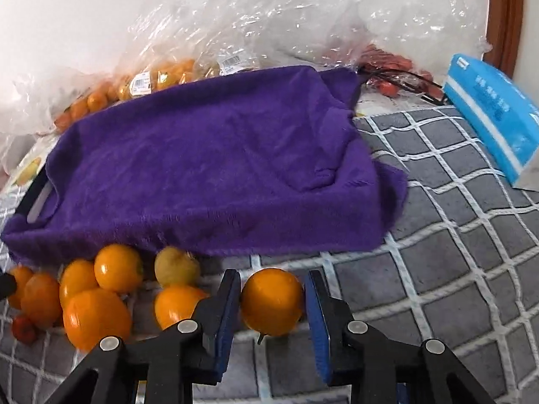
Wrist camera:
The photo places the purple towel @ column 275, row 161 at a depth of 8.0 inches.
